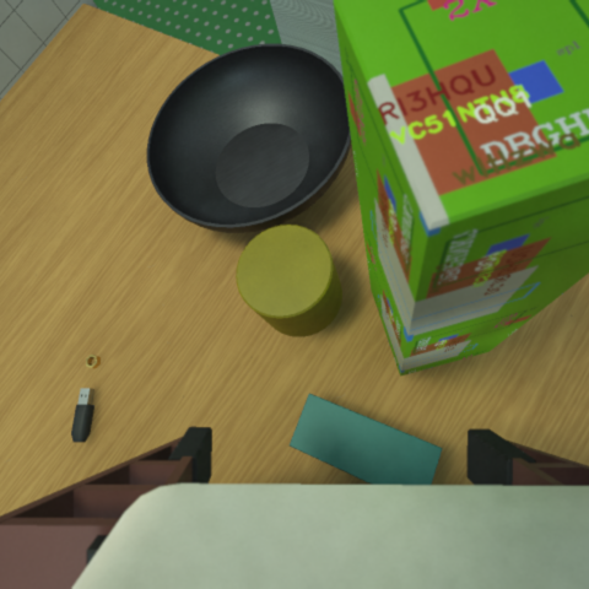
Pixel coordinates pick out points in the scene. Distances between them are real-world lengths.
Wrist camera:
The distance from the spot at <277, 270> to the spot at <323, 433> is 10.0 centimetres.
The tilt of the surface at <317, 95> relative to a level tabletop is 46°.
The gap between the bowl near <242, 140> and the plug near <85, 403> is 14.6 centimetres.
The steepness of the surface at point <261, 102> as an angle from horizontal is 33°.
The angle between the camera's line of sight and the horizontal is 68°.
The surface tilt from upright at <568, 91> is 90°.
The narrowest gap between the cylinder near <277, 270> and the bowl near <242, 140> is 1.2 centimetres.
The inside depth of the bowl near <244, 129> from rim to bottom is 4.3 centimetres.
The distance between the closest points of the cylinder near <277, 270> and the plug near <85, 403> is 14.3 centimetres.
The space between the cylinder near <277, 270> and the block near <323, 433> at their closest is 4.2 centimetres.
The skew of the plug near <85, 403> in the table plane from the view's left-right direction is 89°.
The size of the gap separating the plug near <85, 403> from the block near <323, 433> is 15.7 centimetres.
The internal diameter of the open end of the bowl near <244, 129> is 15.5 centimetres.
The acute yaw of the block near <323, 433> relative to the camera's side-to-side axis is 22°.
